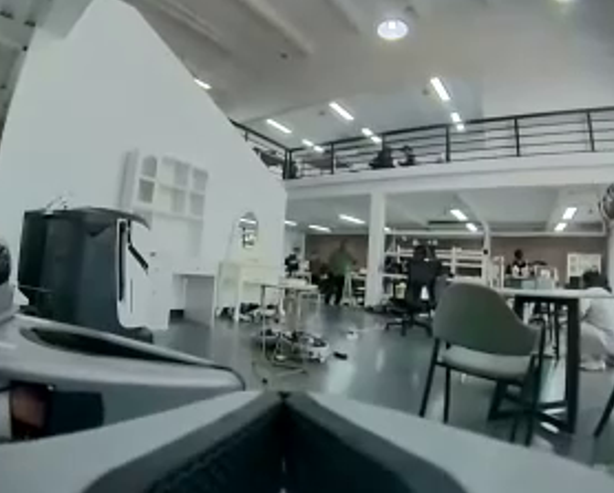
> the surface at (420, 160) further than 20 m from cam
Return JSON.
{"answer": false}
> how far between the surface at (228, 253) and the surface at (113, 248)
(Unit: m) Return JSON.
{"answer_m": 2.45}
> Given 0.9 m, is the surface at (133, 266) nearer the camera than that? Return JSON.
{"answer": false}
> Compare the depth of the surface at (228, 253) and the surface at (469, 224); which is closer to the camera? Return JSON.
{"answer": "surface at (228, 253)"}
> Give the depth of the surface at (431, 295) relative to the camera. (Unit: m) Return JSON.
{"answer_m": 4.23}
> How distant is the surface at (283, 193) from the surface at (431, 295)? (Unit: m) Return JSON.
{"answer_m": 2.97}
